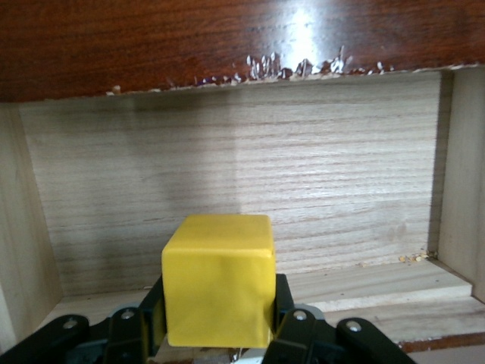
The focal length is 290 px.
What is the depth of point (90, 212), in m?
0.212
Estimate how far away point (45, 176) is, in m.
0.204
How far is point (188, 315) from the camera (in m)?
0.129
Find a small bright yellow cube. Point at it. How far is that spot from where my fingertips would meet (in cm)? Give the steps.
Where the fingertips would meet: pixel (225, 290), depth: about 16.4 cm
Small bright yellow cube: pixel (217, 258), depth: about 12.3 cm
Ahead = object depth - fingertip depth = 12.3 - 16.4 = -4.1 cm
Right of the fingertips: about 0.0 cm
Down from the fingertips: about -2.8 cm
Total distance = sqrt(ahead^2 + right^2 + down^2) = sqrt((-4.1)^2 + 0.0^2 + (-2.8)^2) = 5.0 cm
